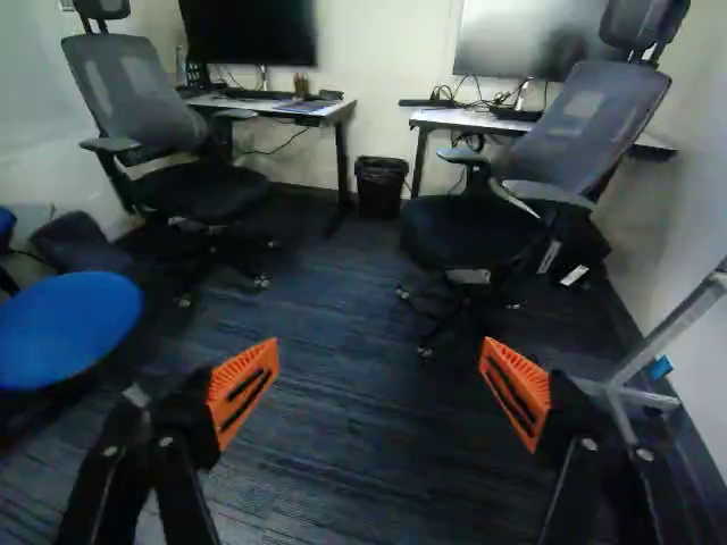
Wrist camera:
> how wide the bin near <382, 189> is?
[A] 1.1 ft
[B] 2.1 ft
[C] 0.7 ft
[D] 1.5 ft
[A]
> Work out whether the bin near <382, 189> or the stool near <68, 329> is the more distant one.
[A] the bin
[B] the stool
[A]
